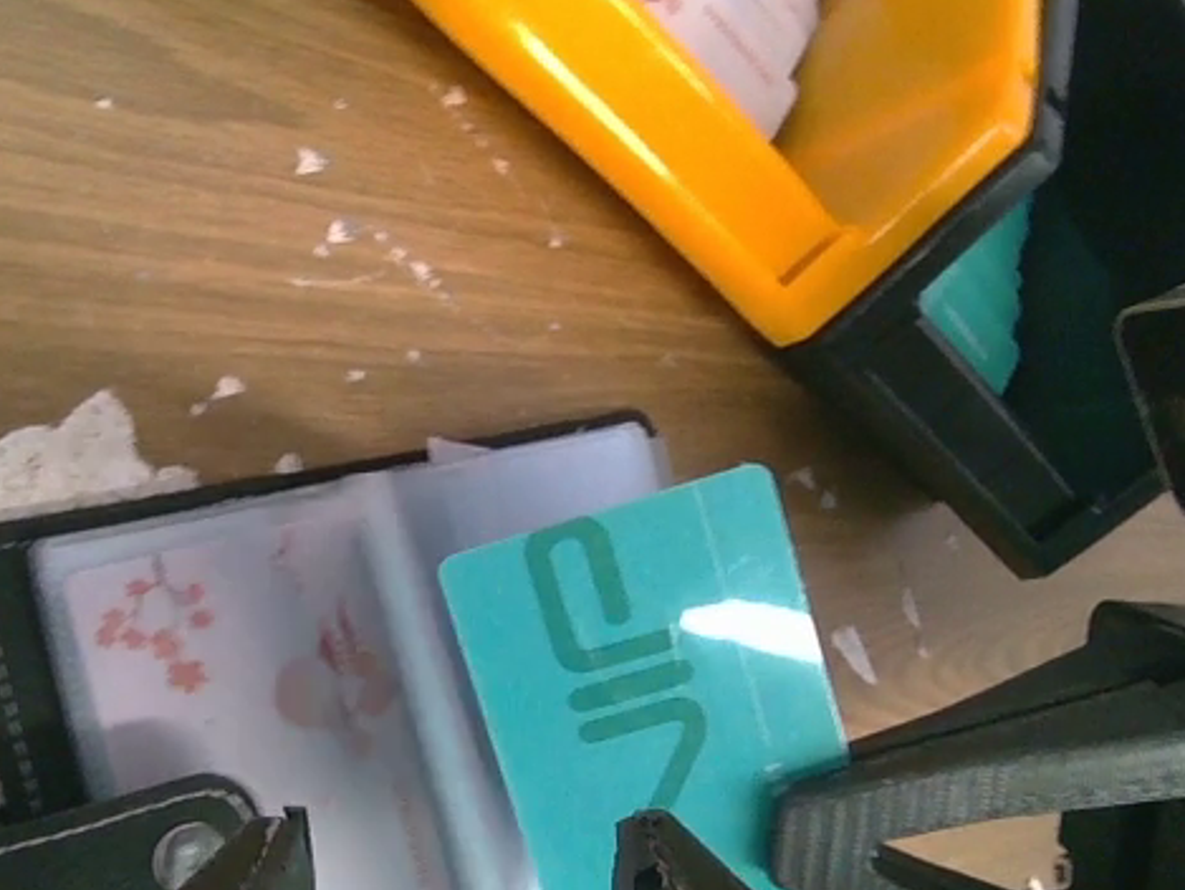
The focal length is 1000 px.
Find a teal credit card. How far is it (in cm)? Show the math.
Location: (640, 638)
Opposite edges: (513, 803), (835, 705)
Size in pixels = √((835 − 513)² + (803 − 705)²) = 337 px
Actual size ≈ 5.3 cm
Distance from the camera = focal length × actual size / size in pixels = 1000 × 5.3 / 337 = 15.7 cm
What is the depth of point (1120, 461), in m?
0.280
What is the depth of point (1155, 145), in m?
0.323
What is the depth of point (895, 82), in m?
0.244
